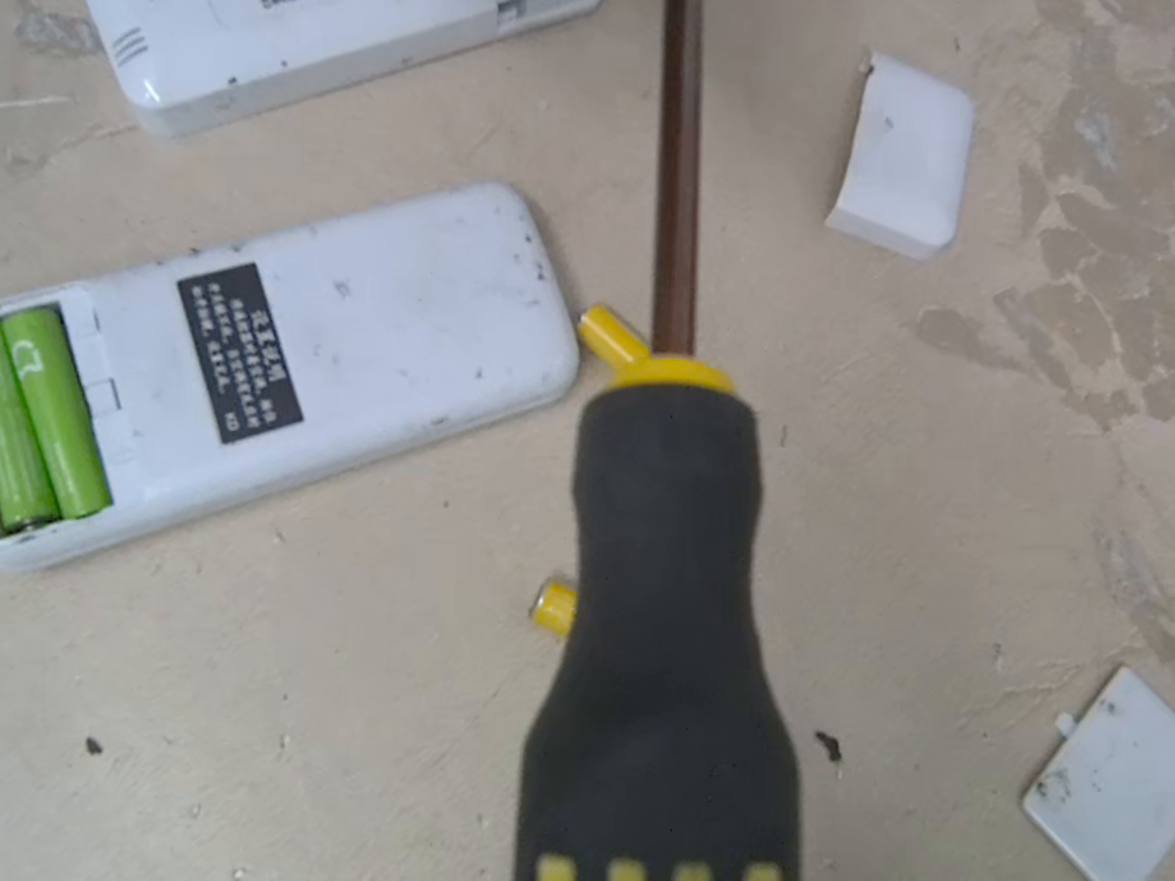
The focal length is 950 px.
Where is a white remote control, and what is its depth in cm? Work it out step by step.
Position in the image: (338, 370)
Edge pixels: (213, 248), (287, 490)
Apparent size = sqrt((287 - 213)**2 + (490 - 248)**2) = 253 px
Physical size ~ 5.4 cm
Distance from the camera = focal length * physical size / apparent size = 950 * 5.4 / 253 = 20.3 cm
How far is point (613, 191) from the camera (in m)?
0.257
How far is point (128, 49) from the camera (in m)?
0.220
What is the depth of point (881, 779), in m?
0.232
